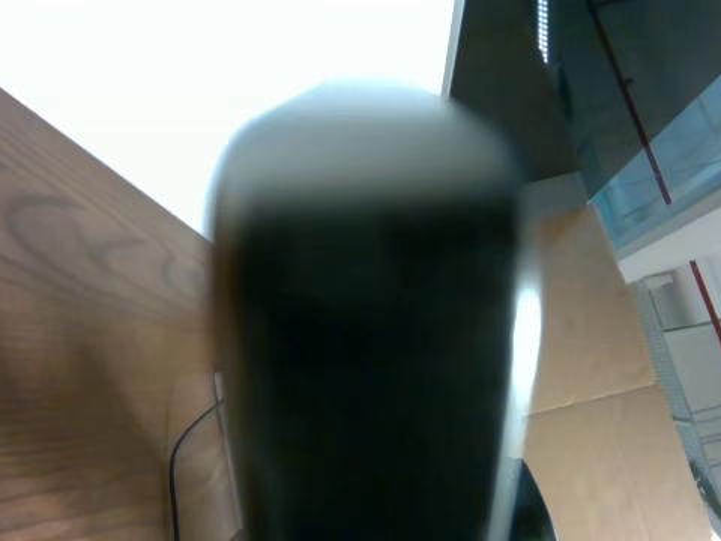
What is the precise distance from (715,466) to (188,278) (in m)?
3.728

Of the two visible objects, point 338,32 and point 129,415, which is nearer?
point 338,32

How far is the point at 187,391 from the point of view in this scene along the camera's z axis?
583 mm

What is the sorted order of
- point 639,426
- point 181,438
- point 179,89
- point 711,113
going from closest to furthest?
point 179,89 → point 181,438 → point 639,426 → point 711,113

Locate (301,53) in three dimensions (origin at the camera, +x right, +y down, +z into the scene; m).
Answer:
(-0.051, -0.187, 0.421)

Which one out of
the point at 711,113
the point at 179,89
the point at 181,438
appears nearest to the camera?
the point at 179,89

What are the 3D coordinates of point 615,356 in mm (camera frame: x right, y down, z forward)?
(559, 190, 1046)

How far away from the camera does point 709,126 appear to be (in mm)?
2639

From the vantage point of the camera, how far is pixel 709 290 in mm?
3260

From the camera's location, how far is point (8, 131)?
37.6cm

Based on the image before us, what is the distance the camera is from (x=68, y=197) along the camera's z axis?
17.03 inches

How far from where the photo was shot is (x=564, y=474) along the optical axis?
985 mm

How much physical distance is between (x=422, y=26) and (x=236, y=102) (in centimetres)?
18.6

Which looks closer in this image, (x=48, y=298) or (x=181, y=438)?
(x=48, y=298)

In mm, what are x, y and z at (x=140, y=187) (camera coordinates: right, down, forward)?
(-259, -98, 583)

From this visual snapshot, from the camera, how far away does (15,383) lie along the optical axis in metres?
0.322

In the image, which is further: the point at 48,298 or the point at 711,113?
the point at 711,113

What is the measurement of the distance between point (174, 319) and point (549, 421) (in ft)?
2.629

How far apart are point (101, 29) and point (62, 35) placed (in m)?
0.026

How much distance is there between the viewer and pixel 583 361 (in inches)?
41.47

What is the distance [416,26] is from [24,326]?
383mm

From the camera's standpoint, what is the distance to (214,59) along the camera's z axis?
1.325ft

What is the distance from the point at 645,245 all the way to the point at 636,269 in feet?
2.040
